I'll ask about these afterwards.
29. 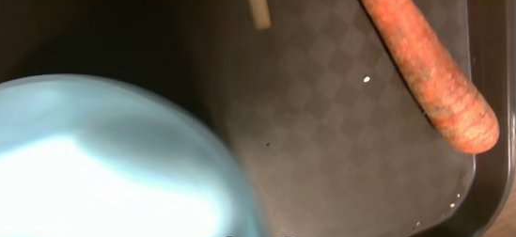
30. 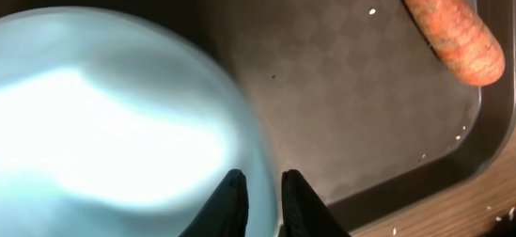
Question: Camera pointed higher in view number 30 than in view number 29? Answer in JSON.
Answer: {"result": "no"}

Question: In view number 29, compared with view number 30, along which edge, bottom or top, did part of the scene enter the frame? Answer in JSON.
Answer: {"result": "top"}

